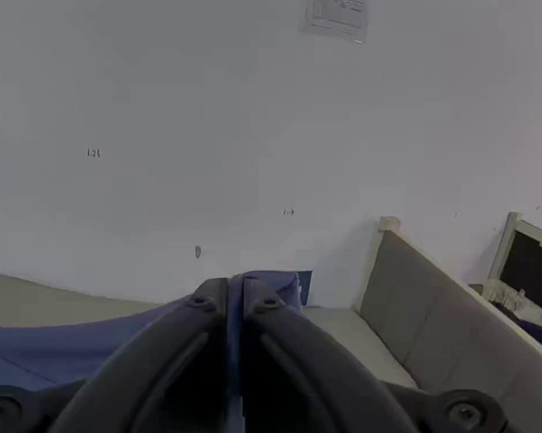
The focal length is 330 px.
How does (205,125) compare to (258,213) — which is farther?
(258,213)

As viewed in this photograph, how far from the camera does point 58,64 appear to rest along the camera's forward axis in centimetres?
70.6

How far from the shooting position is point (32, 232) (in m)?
0.864

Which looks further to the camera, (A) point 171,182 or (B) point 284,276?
(B) point 284,276

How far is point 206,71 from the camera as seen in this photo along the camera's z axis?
0.816m

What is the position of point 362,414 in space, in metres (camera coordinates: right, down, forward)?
(0.018, 0.039, 0.056)

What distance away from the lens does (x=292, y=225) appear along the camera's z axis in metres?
1.054

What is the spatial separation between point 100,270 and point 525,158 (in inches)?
73.05

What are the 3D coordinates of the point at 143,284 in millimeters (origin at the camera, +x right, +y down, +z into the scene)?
(-410, 239, 1013)

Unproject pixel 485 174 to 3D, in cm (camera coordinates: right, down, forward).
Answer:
(92.4, -12.9, 121.2)

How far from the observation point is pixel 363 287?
3.700ft

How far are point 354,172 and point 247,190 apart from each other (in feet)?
1.165

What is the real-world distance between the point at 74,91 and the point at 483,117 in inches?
57.94

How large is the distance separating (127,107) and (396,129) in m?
0.853

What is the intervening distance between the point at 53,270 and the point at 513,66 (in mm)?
1966

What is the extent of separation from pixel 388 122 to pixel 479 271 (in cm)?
97.4

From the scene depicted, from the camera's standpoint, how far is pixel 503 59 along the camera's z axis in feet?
3.419

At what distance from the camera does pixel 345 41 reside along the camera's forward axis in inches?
34.31

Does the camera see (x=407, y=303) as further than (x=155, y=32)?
Yes

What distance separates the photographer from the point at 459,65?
3.269ft

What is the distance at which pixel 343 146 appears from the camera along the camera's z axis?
0.995 meters
